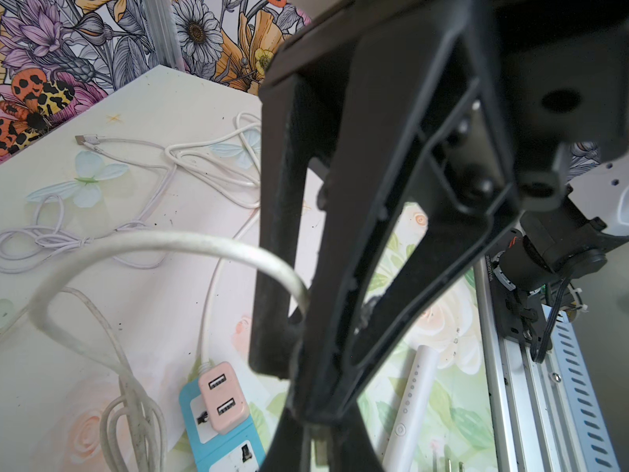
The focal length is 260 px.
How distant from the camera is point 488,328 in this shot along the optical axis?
35.7cm

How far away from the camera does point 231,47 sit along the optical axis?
0.590m

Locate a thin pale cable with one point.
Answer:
[75,242]

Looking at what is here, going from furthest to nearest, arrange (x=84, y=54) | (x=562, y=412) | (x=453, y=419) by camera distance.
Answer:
(x=84, y=54)
(x=562, y=412)
(x=453, y=419)

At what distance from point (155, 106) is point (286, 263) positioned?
0.577 m

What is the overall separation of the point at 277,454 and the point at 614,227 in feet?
1.284

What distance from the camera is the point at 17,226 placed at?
340mm

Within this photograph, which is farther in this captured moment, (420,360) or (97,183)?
(97,183)

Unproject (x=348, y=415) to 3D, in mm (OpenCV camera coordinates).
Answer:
(9, 44, 71)

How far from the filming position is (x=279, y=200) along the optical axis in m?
0.075

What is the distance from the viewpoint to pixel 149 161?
1.420 feet

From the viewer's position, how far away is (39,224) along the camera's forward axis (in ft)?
1.137

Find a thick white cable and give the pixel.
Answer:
(149, 242)

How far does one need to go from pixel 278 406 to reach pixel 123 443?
135 millimetres

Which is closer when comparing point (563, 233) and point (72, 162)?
point (563, 233)

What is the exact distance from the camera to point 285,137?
0.245ft

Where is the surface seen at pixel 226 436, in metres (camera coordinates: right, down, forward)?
(-0.074, 0.158, 0.231)

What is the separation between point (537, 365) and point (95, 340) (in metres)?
0.523

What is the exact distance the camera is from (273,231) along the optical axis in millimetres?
75
